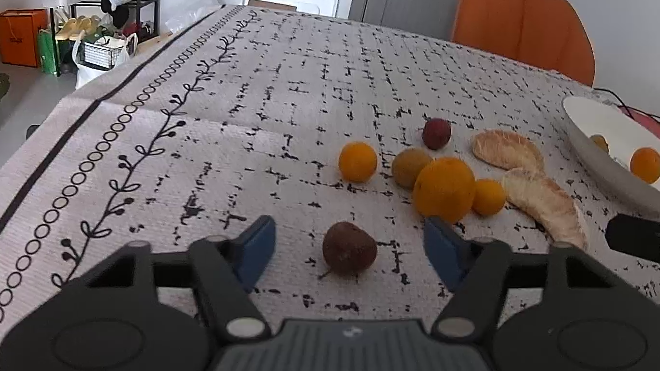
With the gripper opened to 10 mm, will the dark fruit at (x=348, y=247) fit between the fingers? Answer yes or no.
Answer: No.
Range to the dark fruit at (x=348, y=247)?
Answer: The dark fruit at (x=348, y=247) sits about 157 mm away.
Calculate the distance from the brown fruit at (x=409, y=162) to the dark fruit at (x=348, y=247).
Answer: 83 mm or so.
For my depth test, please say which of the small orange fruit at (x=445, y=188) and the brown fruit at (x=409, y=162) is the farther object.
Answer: The brown fruit, by depth.
